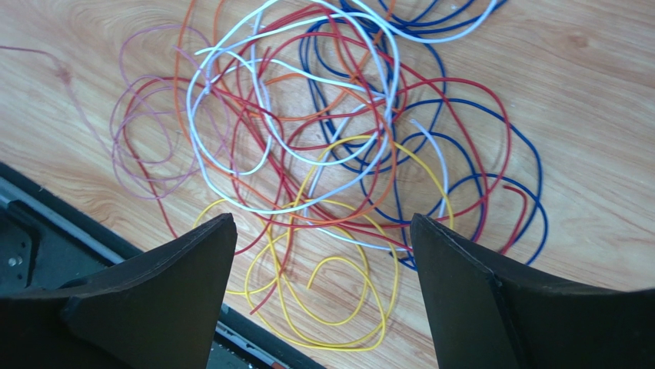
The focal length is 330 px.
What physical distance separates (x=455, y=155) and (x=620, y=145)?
0.258 ft

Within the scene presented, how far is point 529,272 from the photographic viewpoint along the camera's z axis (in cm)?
8.0

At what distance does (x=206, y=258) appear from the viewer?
0.113 metres

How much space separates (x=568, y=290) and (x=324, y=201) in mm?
165

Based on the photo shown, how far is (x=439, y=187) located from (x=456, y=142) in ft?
0.090

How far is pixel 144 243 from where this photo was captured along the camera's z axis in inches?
11.45

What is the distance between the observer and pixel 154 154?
0.268m

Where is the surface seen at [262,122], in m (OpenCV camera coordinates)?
(-0.043, -0.041, 0.231)

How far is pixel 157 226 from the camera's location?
28.2cm

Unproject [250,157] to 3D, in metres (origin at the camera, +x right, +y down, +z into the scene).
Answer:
(-0.053, -0.018, 0.239)

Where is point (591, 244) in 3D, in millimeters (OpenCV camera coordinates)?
(147, 34, 179)

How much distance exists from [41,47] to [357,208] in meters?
0.309

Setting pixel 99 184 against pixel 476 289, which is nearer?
pixel 476 289

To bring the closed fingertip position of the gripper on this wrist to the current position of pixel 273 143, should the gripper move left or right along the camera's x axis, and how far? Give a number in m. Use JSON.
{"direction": "left", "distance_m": 0.034}

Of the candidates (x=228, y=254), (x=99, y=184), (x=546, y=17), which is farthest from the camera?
(x=99, y=184)

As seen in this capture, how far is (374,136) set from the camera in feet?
0.609

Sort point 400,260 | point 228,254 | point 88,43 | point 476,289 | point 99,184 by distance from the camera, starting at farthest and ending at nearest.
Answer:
point 99,184, point 88,43, point 400,260, point 228,254, point 476,289

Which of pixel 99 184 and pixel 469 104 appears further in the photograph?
pixel 99 184

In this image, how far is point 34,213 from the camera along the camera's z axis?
1.114ft

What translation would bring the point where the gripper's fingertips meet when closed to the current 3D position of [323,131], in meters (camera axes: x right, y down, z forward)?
(0.000, -0.051, 0.066)

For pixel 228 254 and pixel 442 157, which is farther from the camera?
pixel 442 157

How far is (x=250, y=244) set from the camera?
250 millimetres

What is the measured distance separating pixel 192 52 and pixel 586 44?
0.239m

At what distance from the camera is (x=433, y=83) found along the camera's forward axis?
19.0cm

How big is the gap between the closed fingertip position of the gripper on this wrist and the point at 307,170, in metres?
0.082

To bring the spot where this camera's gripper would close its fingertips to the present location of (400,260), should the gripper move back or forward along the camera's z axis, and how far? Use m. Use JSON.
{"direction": "forward", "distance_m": 0.065}

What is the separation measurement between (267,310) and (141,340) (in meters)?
0.197
